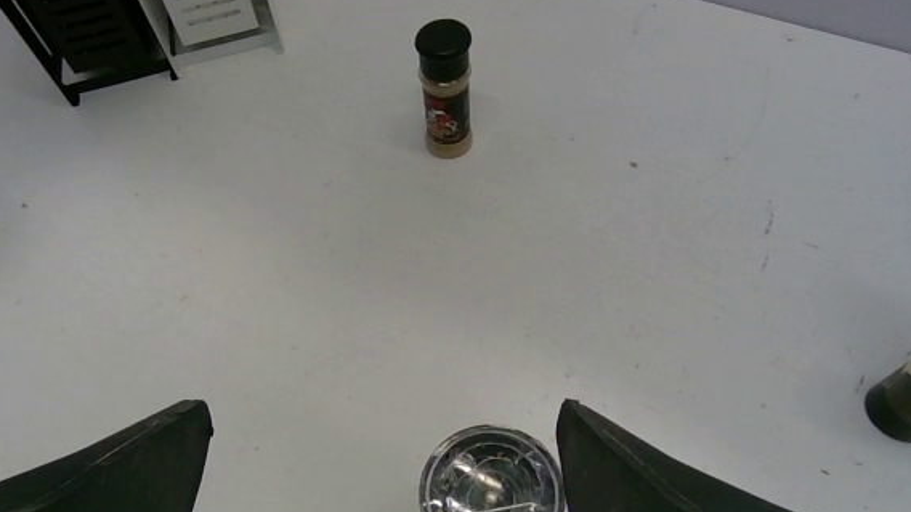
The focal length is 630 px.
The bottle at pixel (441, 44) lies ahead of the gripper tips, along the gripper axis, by 0.367 meters.
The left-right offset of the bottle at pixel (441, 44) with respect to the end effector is 0.028 meters to the right.
